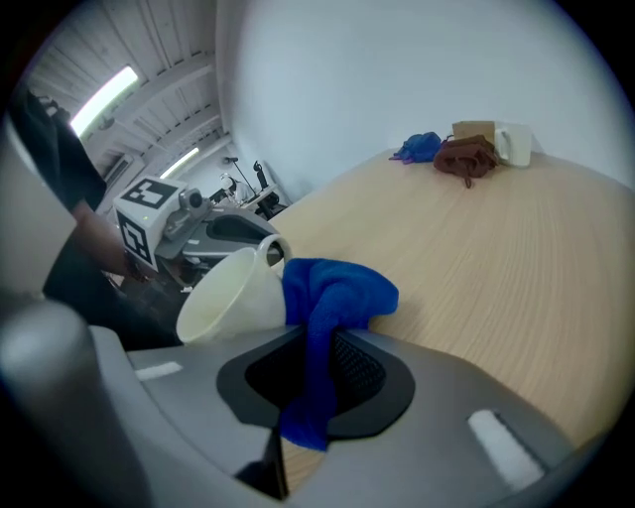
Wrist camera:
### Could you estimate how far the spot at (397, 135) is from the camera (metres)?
0.551

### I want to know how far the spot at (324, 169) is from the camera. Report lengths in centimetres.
122.1

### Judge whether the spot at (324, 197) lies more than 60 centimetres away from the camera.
no

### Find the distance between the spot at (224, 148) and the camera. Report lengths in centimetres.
338.8

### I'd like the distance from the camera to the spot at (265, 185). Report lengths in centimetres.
263.9

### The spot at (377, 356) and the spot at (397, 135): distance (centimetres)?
84.4

